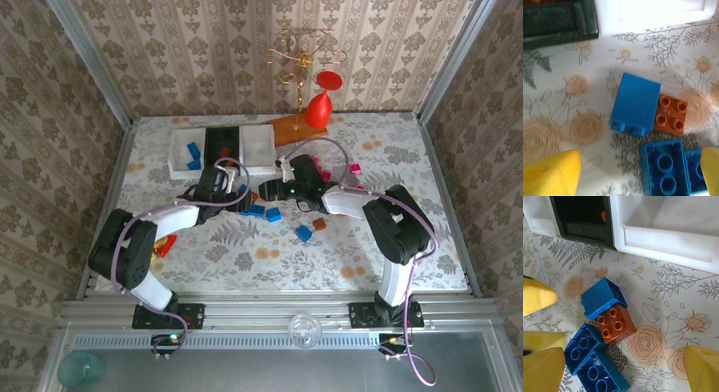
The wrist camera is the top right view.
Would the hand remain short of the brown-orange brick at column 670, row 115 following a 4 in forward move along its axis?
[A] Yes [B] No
B
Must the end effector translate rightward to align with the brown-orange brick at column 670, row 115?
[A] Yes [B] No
A
